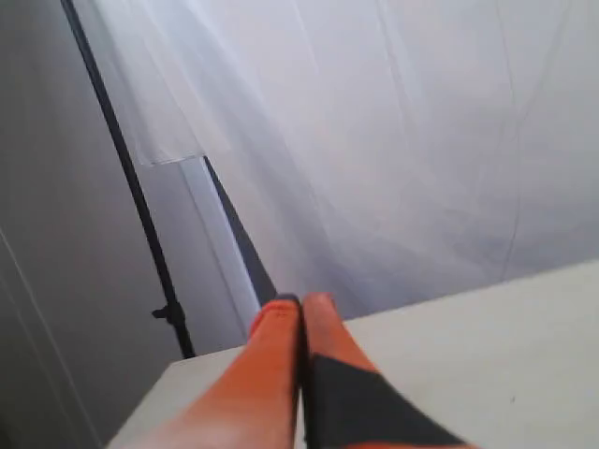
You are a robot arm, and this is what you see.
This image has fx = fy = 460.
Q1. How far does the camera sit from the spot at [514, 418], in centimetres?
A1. 43.1 centimetres.

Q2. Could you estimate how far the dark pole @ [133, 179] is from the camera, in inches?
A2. 33.9 inches.

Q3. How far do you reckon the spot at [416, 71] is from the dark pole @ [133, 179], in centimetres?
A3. 53.5 centimetres.

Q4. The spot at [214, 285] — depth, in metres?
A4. 1.167 metres.

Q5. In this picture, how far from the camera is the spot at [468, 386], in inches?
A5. 19.4 inches.

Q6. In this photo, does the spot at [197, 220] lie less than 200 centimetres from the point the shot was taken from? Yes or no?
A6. Yes.

